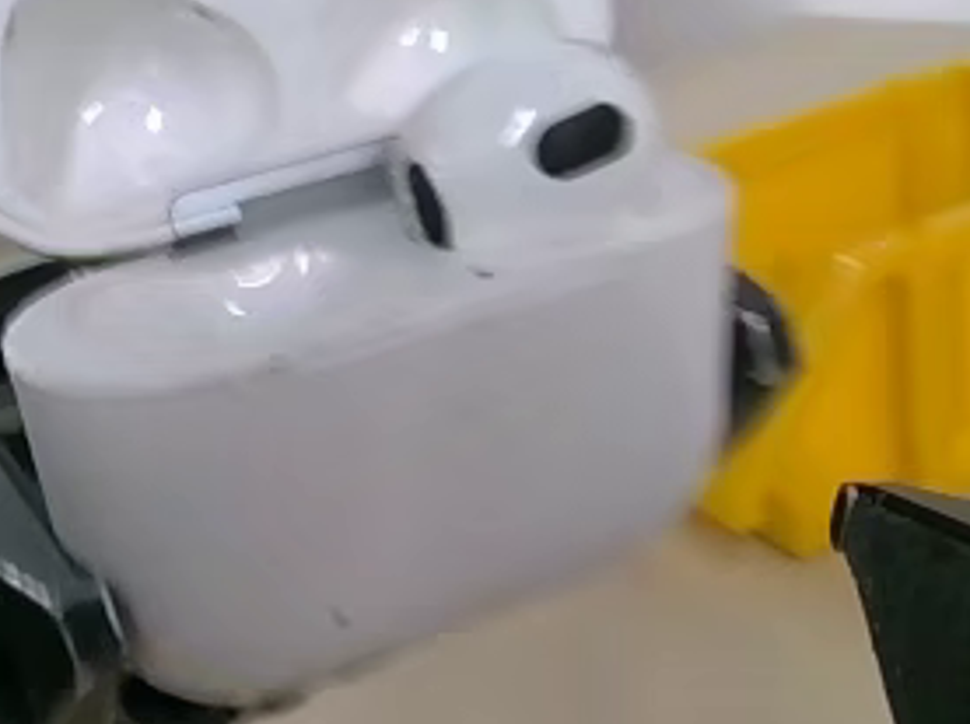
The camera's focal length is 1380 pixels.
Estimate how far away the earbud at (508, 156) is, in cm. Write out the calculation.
Real size: about 1.9 cm
Endpoints: (392, 186), (657, 119)
Size in pixels = sqrt((657 - 392)^2 + (186 - 119)^2) = 273 px
Depth = focal length * real size / size in pixels = 1380 * 1.9 / 273 = 9.6 cm
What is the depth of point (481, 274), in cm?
9.4
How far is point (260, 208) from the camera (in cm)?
10.4
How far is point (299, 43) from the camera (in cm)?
10.2
